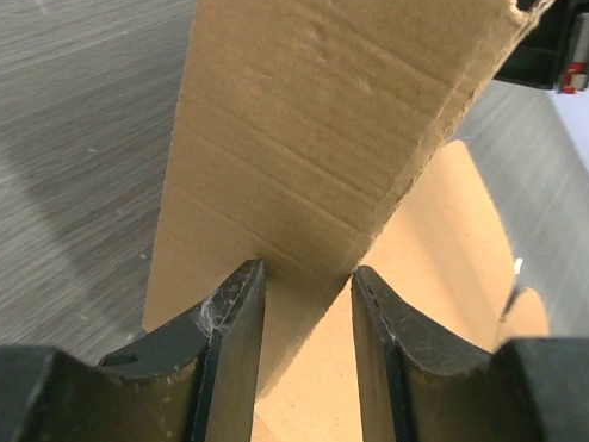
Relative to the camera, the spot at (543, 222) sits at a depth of 528mm.
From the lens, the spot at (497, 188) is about 486mm away.
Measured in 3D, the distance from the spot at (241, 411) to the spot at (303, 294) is 50mm.
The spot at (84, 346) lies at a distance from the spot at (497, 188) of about 420mm.
